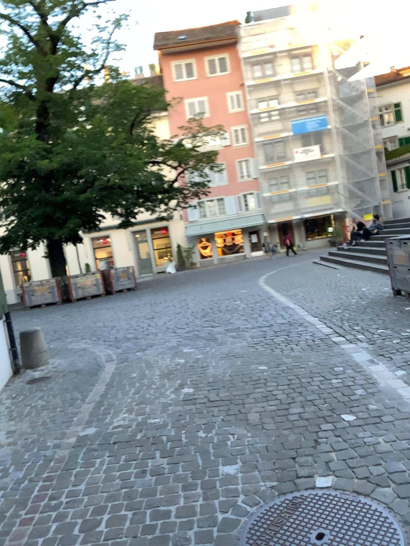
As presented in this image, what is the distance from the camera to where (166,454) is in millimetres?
2930

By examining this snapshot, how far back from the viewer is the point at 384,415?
10.1ft

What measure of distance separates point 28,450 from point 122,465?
831 millimetres

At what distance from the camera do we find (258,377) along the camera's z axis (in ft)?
13.9

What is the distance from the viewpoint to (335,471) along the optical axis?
2475mm

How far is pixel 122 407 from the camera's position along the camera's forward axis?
12.7 ft

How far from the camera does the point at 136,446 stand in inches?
122

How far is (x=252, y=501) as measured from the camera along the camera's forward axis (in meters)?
2.31

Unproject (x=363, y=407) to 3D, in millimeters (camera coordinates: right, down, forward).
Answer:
(1134, 1002, 3264)

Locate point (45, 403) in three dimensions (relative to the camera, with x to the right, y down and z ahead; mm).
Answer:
(-1449, 1240, 4168)

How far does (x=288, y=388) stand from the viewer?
12.7 feet

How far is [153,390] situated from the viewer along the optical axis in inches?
165

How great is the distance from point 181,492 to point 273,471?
52 centimetres

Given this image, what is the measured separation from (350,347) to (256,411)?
1.78 meters

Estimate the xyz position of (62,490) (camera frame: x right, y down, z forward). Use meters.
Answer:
(-0.82, 1.30, 2.66)
